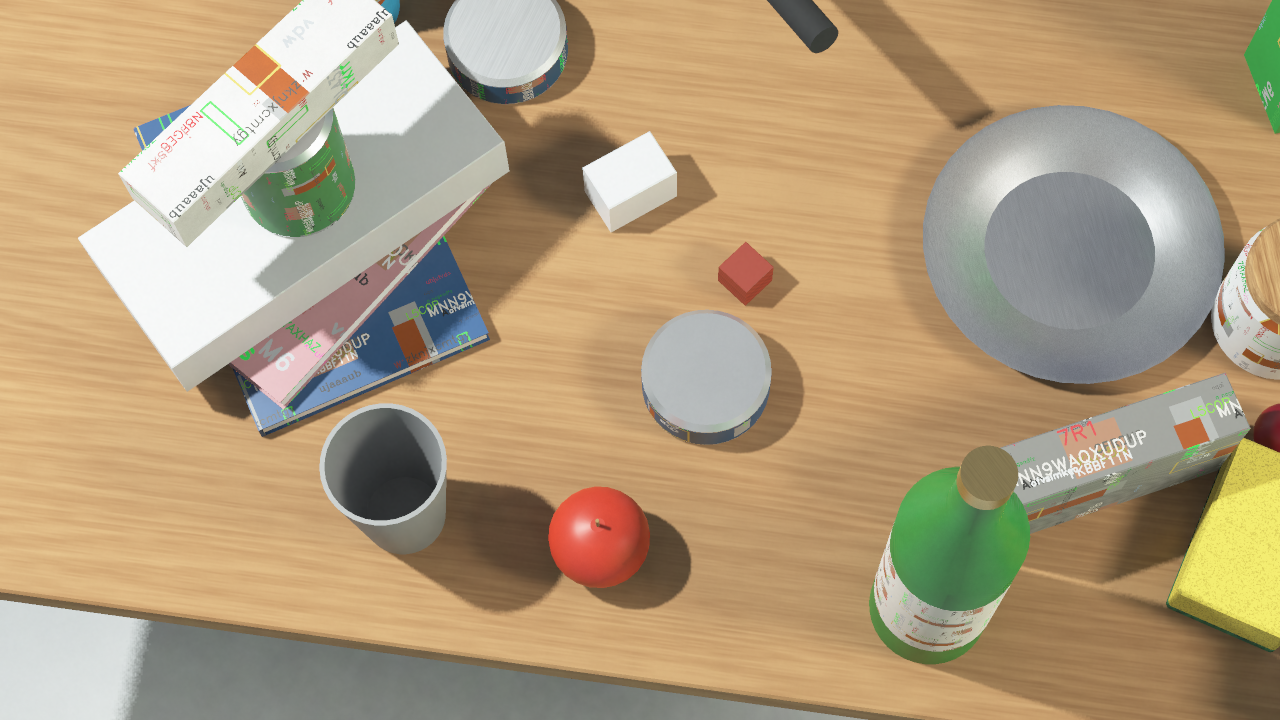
| nearest to cam (the bottle at pixel (950, 558)|the can at pixel (706, 377)) | The bottle |
| range to the cup at pixel (388, 475) | 1.5 m |
| 3D dist the cup at pixel (388, 475) to the can at pixel (706, 377) | 0.2 m |
